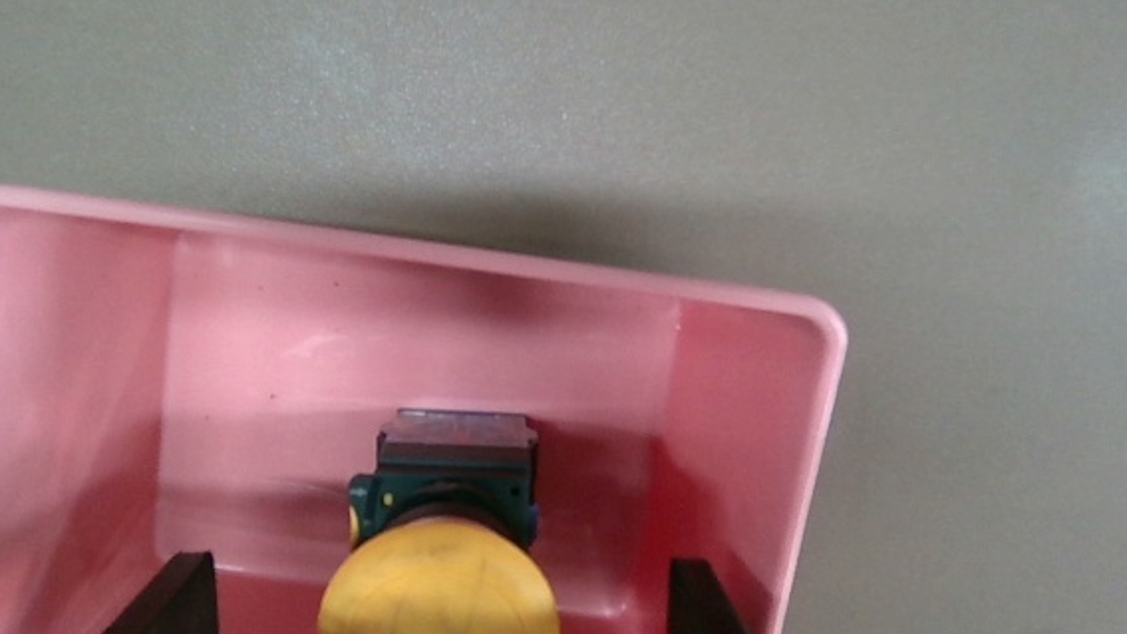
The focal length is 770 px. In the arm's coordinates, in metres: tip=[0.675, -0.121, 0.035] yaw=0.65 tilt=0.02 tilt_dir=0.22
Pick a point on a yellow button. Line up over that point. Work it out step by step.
Yellow button: pixel (440, 627)
Where the gripper would land: (449, 577)
Offset right in the picture ≈ 0.000 m
Offset up in the picture ≈ 0.015 m (as if seen from straight overhead; perspective puts the point's pixel below the landing spot)
Picture right, in the arm's axes = (cos(yaw), sin(yaw)) = (cos(0.65), sin(0.65)) = (0.796, 0.605)
Picture up, in the arm's axes = (-sin(yaw), cos(yaw)) = (-0.605, 0.796)
Move = offset right × picture right + offset up × picture up = 0.000 × (0.796, 0.605) + 0.015 × (-0.605, 0.796) = (-0.009, 0.012) m
Goal = tip + move = (0.675, -0.121) + (-0.009, 0.012) = (0.666, -0.109) m
Distance to move = √((-0.009)² + 0.012²) = 0.015 m
Already lined up (within 0.02 m)? 0.015 < 0.02, so yes
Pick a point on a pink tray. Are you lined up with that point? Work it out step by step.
Pink tray: pixel (173, 378)
Where the gripper would land: (449, 577)
Offset right in the picture ≈ -0.070 m
Offset up in the picture ≈ 0.037 m
Picture right, in the arm's axes = (cos(yaw), sin(yaw)) = (cos(0.65), sin(0.65)) = (0.796, 0.605)
Picture up, in the arm's axes = (-sin(yaw), cos(yaw)) = (-0.605, 0.796)
Move = offset right × picture right + offset up × picture up = -0.070 × (0.796, 0.605) + 0.037 × (-0.605, 0.796) = (-0.078, -0.013) m
Goal = tip + move = (0.675, -0.121) + (-0.078, -0.013) = (0.597, -0.134) m
Distance to move = √((-0.078)² + (-0.013)²) = 0.079 m
Lined up (within 0.02 m)? 0.079 ≥ 0.02, so no
